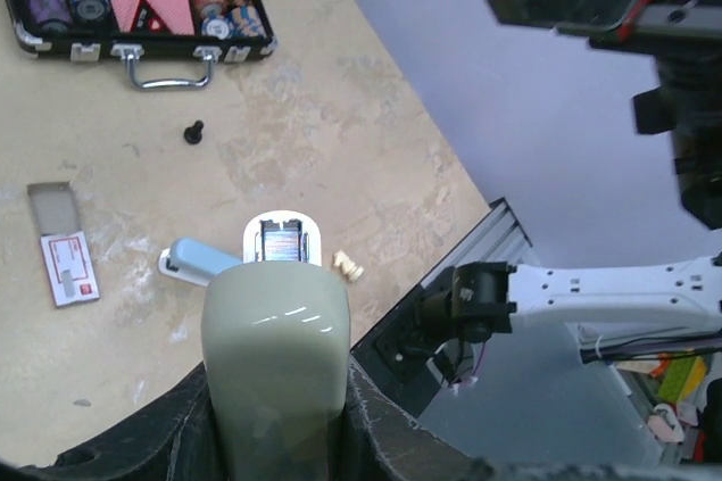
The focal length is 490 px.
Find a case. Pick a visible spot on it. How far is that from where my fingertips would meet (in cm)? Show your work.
Where the fingertips would meet: pixel (284, 357), depth ~ 14.8 cm
Case: pixel (57, 34), depth ~ 48.3 cm
Forward = object depth - fingertip depth = 48.3 - 14.8 = 33.5 cm
Right of the fingertips ~ -24.6 cm
Down from the fingertips ~ -26.6 cm
Distance = sqrt(forward**2 + right**2 + down**2) = sqrt(33.5**2 + (-24.6)**2 + (-26.6)**2) = 49.3 cm
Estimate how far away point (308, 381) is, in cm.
9.2
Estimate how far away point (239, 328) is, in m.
0.087
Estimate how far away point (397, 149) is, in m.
0.748
